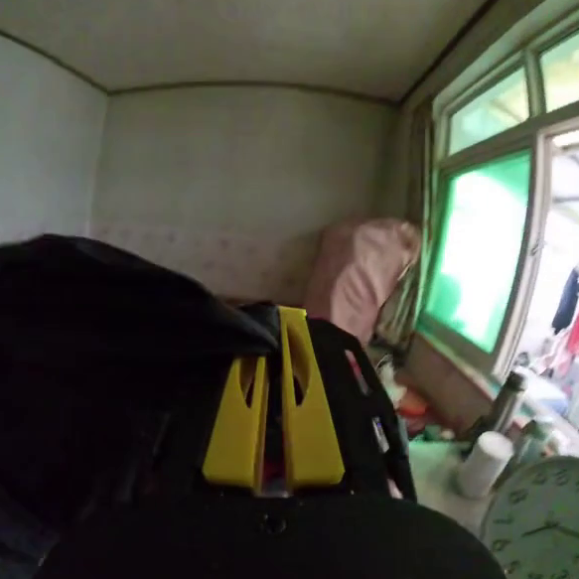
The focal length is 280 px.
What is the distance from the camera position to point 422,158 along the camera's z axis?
1722 millimetres

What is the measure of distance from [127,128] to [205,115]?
0.87 meters

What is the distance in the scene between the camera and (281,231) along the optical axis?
2399mm

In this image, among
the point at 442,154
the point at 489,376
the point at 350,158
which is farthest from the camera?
the point at 350,158

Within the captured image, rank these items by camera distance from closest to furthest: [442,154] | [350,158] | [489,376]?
1. [489,376]
2. [442,154]
3. [350,158]

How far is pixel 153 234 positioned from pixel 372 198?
2.04m

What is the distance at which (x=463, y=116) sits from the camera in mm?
1535

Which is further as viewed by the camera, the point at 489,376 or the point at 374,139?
the point at 374,139

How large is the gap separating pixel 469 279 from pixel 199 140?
2.45 m

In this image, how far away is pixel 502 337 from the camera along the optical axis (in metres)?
1.15

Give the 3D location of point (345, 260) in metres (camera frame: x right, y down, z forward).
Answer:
(0.352, -0.185, 1.749)

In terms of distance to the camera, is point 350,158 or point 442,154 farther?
point 350,158

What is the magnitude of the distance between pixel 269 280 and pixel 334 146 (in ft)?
4.30

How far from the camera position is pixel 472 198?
58.69 inches

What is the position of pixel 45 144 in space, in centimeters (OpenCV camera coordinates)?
(-218.0, -139.1, 174.3)

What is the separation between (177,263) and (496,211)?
2.49 metres

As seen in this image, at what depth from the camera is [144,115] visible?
229.7cm

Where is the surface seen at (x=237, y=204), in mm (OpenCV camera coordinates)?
(-448, -760, 2383)

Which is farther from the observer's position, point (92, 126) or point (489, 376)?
point (92, 126)

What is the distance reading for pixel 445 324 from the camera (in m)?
1.61

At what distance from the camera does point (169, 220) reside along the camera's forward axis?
2433 mm

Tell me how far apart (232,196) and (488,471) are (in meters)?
2.49

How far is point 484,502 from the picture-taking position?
1.857 ft
